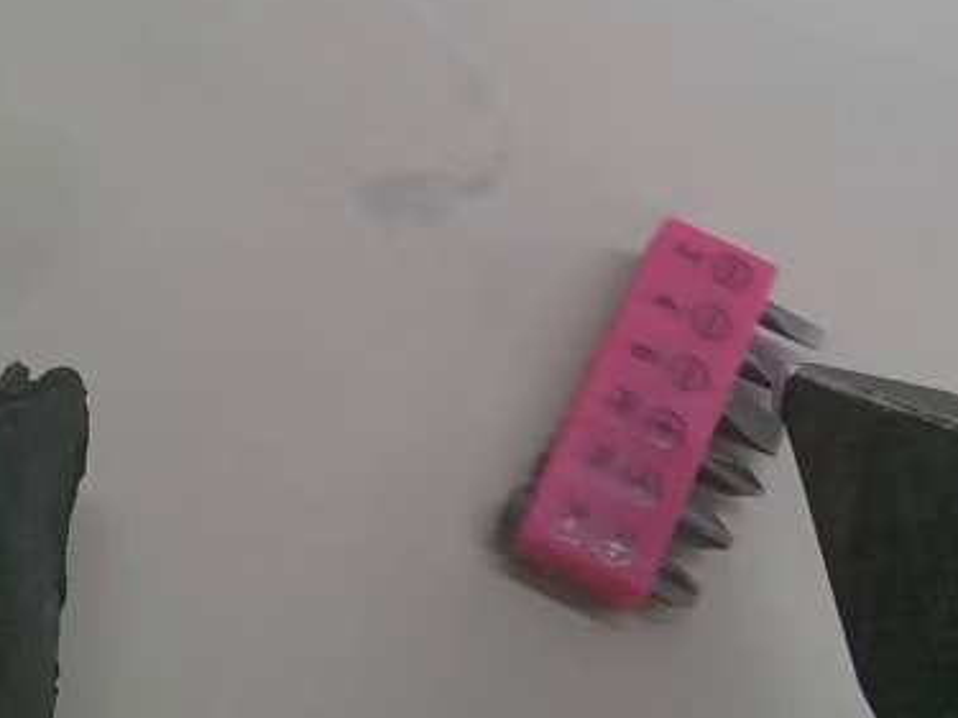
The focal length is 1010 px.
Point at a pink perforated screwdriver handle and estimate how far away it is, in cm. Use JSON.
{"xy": [596, 525], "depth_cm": 11.1}
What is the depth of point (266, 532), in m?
0.117
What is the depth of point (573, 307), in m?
0.132
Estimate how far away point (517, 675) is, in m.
0.110
